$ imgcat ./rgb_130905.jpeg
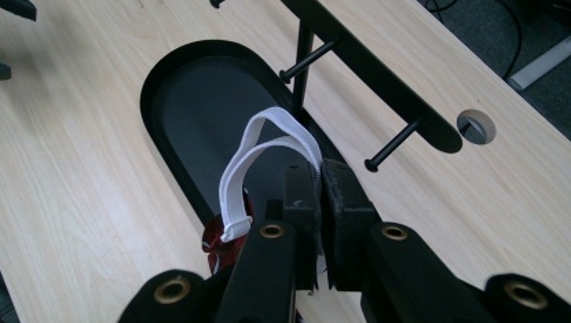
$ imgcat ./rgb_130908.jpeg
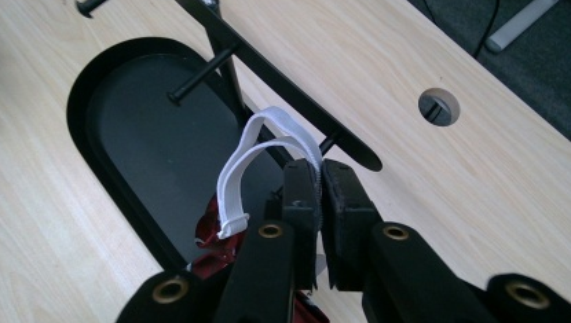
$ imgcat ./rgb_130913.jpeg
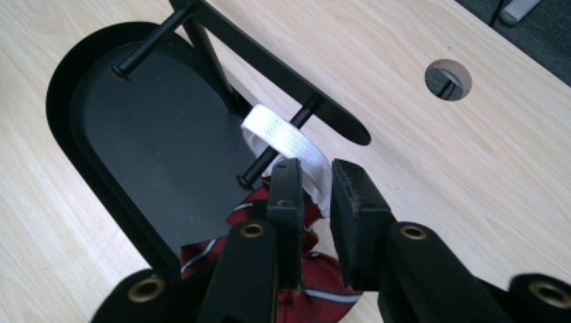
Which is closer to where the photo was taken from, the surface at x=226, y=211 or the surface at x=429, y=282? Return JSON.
{"answer": "surface at x=429, y=282"}
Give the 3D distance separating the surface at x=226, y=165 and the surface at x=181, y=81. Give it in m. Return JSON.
{"answer_m": 0.104}
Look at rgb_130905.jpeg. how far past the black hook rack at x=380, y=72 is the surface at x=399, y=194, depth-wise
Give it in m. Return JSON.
{"answer_m": 0.171}
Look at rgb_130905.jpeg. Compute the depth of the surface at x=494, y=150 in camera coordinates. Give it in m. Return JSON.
{"answer_m": 0.354}
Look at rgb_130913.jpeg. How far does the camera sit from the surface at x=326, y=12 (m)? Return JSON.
{"answer_m": 0.331}
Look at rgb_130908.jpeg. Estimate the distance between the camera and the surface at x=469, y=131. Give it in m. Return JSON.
{"answer_m": 0.334}
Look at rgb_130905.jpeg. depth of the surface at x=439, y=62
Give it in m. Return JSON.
{"answer_m": 0.395}
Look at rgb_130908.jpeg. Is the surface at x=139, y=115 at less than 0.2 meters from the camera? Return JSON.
{"answer": false}
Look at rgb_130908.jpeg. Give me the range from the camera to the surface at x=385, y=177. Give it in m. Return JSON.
{"answer_m": 0.316}
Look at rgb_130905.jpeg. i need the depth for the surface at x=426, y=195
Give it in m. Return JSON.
{"answer_m": 0.332}
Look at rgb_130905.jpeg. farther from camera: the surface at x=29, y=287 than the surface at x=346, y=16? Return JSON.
{"answer": false}
